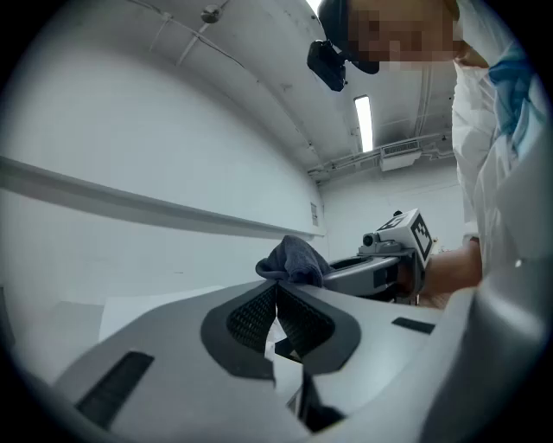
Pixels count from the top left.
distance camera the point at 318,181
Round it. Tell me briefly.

The point at 318,181 sits about 3.4 m away.

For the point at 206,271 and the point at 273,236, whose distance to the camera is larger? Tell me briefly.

That would be the point at 273,236.

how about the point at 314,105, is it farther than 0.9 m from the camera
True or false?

True

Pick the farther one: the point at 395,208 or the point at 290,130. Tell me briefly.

The farther one is the point at 395,208.

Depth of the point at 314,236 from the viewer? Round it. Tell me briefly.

Looks like 2.9 m.

